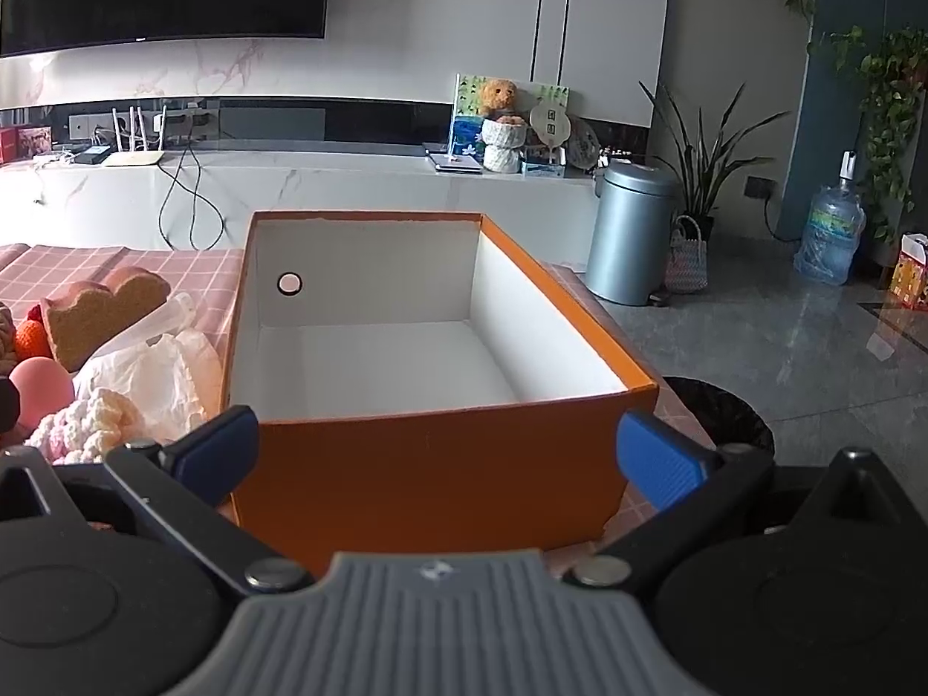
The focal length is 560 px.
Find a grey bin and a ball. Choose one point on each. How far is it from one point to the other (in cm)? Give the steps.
Grey bin: pixel (632, 230), depth ≈ 154.4 cm
Ball: pixel (41, 381), depth ≈ 29.3 cm
Gap across the image ≈ 83.8 cm
Depth gap = 154.4 - 29.3 = 125.1 cm
Straight-line distance = sqrt(gap across the image^2 + depth gap^2) = sqrt(83.8^2 + 125.1^2) = 150.6 cm
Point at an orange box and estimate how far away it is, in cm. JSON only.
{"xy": [500, 374], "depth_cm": 47.9}
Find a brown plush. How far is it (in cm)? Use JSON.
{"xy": [87, 313], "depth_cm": 38.1}
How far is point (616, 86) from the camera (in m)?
1.83
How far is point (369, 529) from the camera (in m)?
0.25
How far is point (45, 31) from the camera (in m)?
1.36
